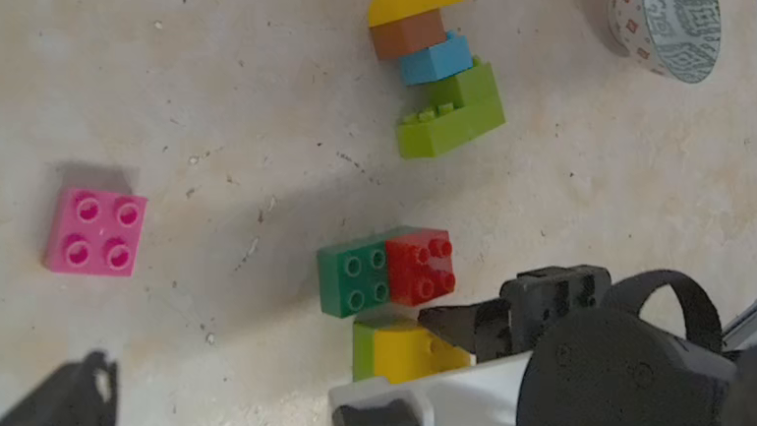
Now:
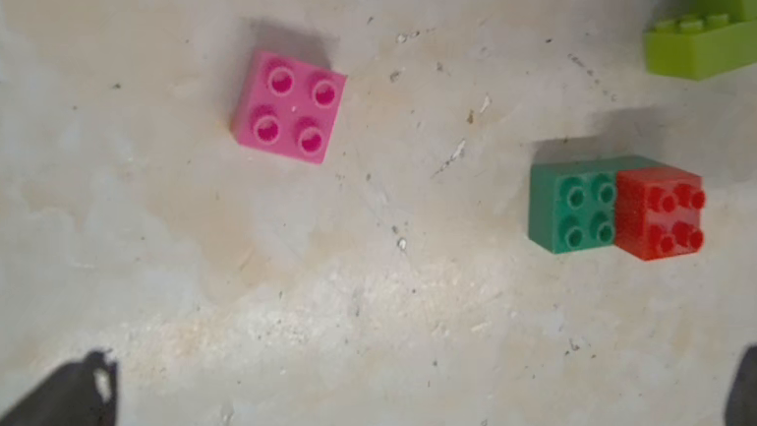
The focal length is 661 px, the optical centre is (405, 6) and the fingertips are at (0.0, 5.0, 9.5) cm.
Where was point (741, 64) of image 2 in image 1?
[466, 140]
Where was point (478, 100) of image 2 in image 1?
[265, 202]
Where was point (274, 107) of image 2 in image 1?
[83, 233]
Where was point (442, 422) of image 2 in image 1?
out of view
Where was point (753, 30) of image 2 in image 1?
[472, 112]
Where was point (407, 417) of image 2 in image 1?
out of view
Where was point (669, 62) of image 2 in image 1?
[414, 147]
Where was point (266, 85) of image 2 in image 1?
[75, 215]
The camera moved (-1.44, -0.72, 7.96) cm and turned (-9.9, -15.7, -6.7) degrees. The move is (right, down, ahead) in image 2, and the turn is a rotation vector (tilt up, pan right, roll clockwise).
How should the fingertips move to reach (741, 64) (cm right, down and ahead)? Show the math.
Same point in image 1: (466, 140)
Lens distortion: small
With the camera's turn undone = (466, 140) rotated by (9.9, 15.7, 6.7) degrees = (644, 46)
Disparity in x = 644 - 741 = -97 px
Pixels from centre = 644 - 405 = 239 px
Depth = (focal length · move right - pixels from centre · move ahead) / disparity = (661 · (-1.44) - 239 · 7.96) / (-97) = (-951.84 - 1902.44) / (-97) = -2854.28 / (-97) = 29.4 cm
Right of the camera ≈ 14.9 cm
Down from the camera ≈ 2.3 cm
Offset = (right, down, depth) - fingertips = (14.9, 2.3, 29.4) - (0.0, 5.0, 9.5) = (14.9, -2.7, 19.9) cm
Would the fingertips close on that exact spot? no
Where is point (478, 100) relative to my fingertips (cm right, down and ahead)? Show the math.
Same point in image 1: (265, 202)
Lens distortion: small
With the camera's turn undone = (265, 202) rotated by (9.9, 15.7, 6.7) degrees = (436, 73)
Disparity in x = 436 - 478 = -42 px
Pixels from centre = 436 - 405 = 31 px
Depth = (focal length · move right - pixels from centre · move ahead) / disparity = (661 · (-1.44) - 31 · 7.96) / (-42) = (-951.84 - 246.76) / (-42) = -1198.6 / (-42) = 28.5 cm
Right of the camera ≈ 3.1 cm
Down from the camera ≈ 3.8 cm
Offset = (right, down, depth) - fingertips = (3.1, 3.8, 28.5) - (0.0, 5.0, 9.5) = (3.1, -1.2, 19.0) cm
Would the fingertips close on that exact spot? no
